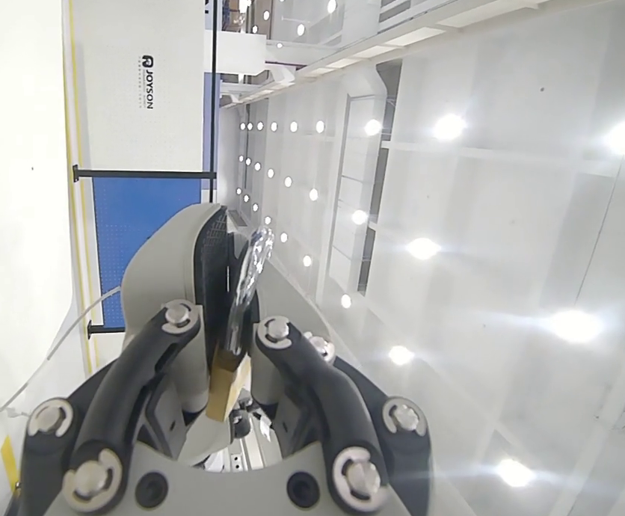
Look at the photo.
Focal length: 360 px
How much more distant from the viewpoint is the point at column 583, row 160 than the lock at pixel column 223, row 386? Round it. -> 3.9 m
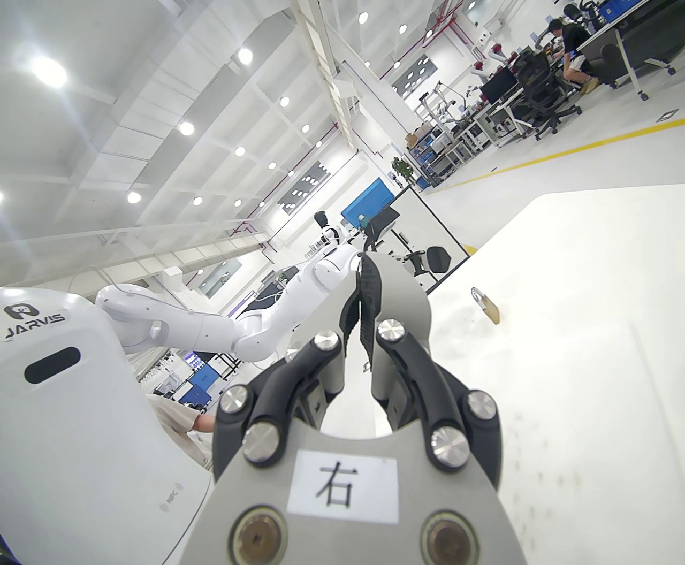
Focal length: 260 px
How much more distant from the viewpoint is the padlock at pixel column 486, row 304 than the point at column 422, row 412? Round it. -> 0.3 m
